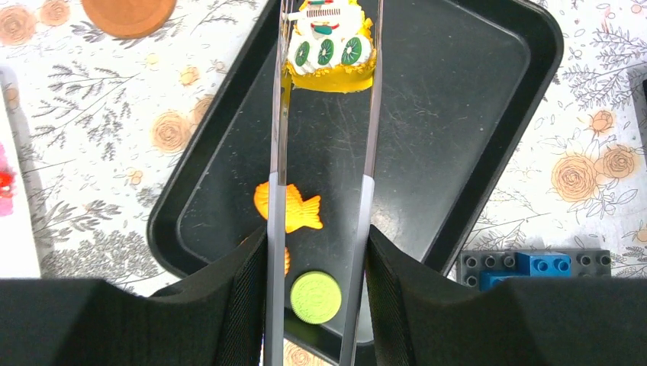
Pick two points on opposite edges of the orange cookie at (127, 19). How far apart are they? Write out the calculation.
Real span ≈ 7.1 cm
Edge pixels: (90, 19), (167, 19)
Span in pixels = 167 − 90 = 77 px
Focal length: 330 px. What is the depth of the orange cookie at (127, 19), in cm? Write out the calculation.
Distance from the camera = focal length × real span ÷ span in pixels = 330 × 7.1 ÷ 77 = 30.4 cm
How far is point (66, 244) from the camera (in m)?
0.300
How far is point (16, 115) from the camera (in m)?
0.305
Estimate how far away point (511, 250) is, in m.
0.288
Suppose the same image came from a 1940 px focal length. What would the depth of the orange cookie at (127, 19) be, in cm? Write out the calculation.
Distance from the camera = focal length × real span ÷ span in pixels = 1940 × 7.1 ÷ 77 = 178.9 cm
